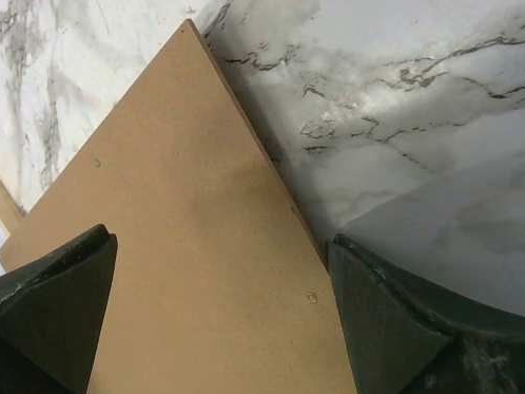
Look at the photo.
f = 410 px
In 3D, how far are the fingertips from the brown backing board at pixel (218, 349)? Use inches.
3.8
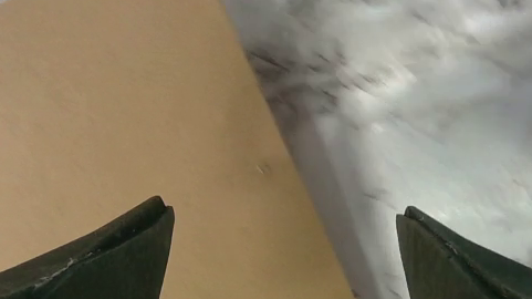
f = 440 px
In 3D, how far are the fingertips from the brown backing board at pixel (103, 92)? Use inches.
3.8
